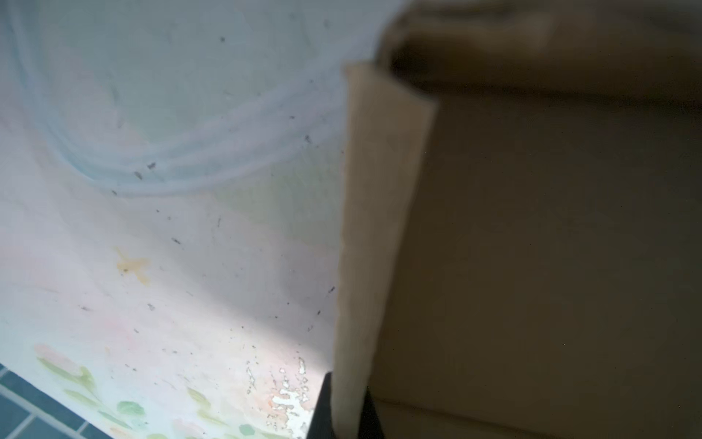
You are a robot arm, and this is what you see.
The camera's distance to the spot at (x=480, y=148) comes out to 7.0 cm.
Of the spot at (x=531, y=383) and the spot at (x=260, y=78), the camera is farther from the spot at (x=531, y=383).
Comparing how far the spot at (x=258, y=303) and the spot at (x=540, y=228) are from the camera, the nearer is the spot at (x=540, y=228).
